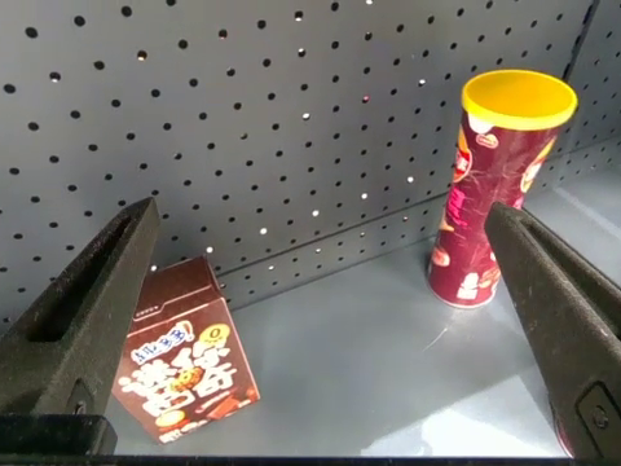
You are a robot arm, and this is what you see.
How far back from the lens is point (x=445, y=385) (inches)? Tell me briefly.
Looks like 14.4 inches.
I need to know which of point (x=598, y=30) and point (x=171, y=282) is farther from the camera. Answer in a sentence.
It would be point (x=598, y=30).
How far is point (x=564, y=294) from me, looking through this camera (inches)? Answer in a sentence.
Its depth is about 3.5 inches.
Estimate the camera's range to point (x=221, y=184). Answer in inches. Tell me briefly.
Close to 13.1 inches.
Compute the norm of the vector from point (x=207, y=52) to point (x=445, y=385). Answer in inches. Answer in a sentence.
The distance is about 12.5 inches.
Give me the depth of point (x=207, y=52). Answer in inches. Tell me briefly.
Around 10.3 inches.
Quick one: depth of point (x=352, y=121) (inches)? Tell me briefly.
About 13.4 inches from the camera.
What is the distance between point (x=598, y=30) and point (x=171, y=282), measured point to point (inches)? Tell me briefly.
Roughly 16.1 inches in a straight line.
